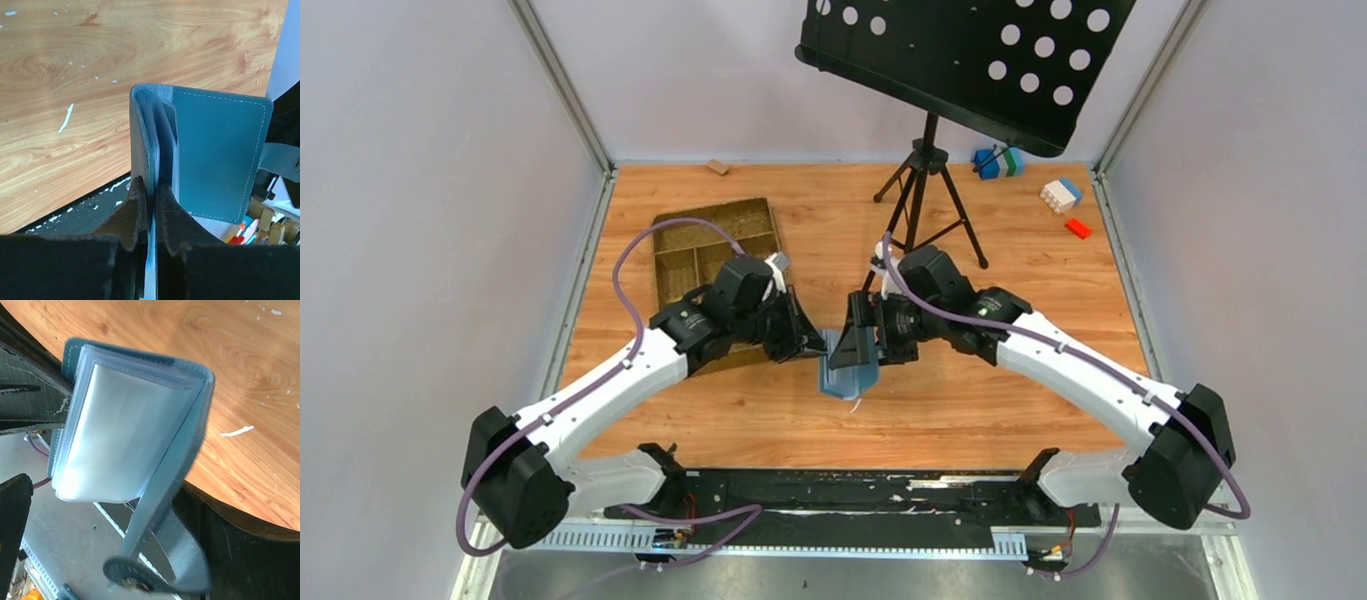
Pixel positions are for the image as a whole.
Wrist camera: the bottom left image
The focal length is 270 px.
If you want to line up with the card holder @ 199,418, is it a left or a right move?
Going by the photo, right.
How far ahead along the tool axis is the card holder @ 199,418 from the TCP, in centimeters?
Approximately 0.9 centimeters.
